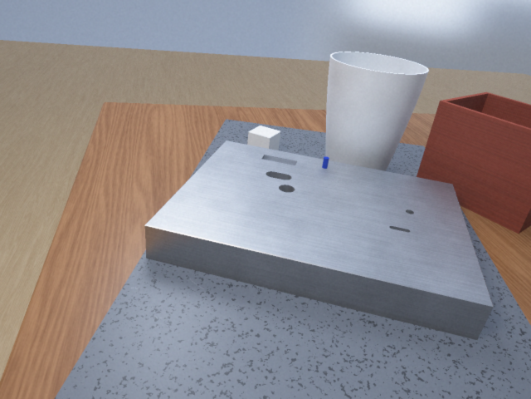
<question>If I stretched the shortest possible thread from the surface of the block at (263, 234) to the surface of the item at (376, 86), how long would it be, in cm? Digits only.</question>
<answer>2</answer>
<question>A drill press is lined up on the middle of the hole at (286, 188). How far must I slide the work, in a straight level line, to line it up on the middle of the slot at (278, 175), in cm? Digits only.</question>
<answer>2</answer>
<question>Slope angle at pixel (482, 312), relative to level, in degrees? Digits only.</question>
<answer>90</answer>
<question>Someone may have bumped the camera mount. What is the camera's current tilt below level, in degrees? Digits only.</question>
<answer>29</answer>
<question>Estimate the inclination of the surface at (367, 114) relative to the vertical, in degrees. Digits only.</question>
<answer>7</answer>
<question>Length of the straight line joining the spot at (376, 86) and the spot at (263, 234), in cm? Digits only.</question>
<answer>18</answer>
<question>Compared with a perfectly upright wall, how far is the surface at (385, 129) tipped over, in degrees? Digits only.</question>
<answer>8</answer>
